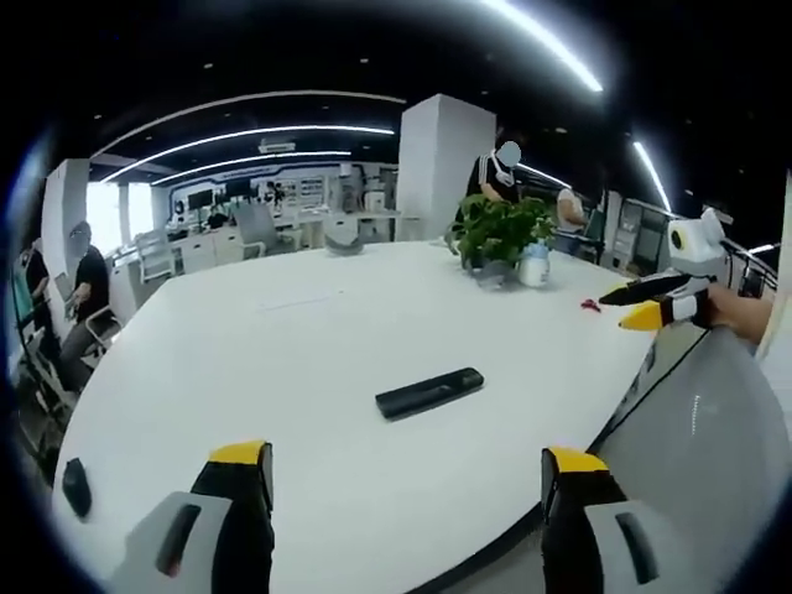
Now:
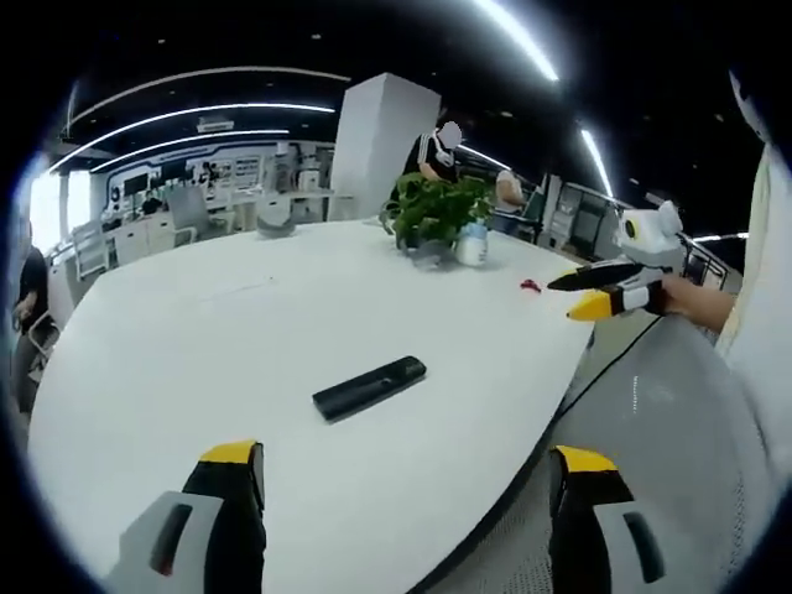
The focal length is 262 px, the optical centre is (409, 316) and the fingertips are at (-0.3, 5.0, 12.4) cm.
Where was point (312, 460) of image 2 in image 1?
[367, 455]
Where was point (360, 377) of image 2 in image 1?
[421, 383]
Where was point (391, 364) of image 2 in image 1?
[451, 373]
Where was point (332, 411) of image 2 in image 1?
[391, 411]
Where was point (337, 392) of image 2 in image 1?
[397, 395]
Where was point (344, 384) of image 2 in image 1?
[405, 388]
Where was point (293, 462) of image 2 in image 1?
[349, 455]
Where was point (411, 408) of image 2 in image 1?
[467, 415]
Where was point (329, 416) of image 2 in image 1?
[389, 416]
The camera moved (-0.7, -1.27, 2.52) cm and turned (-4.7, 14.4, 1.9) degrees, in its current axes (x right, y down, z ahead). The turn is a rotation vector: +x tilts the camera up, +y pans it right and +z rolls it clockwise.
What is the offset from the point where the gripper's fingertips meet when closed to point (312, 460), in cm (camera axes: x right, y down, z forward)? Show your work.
In image 1: (367, 455)
Lens distortion: too large to triangulate
Depth by eye ≈ 21.7 cm
Right of the camera ≈ -9.6 cm
Down from the camera ≈ 14.3 cm
Offset = (right, down, depth) − fingertips = (-9.6, 14.3, 21.7) − (-0.3, 5.0, 12.4) = (-9.3, 9.3, 9.3) cm
Between the fingers? no
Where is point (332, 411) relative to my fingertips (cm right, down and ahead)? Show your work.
In image 1: (391, 411)
Lens distortion: too large to triangulate
Depth by eye ≈ 26.1 cm
Right of the camera ≈ -8.4 cm
Down from the camera ≈ 10.3 cm
Offset = (right, down, depth) − fingertips = (-8.4, 10.3, 26.1) − (-0.3, 5.0, 12.4) = (-8.1, 5.3, 13.7) cm
Between the fingers? no
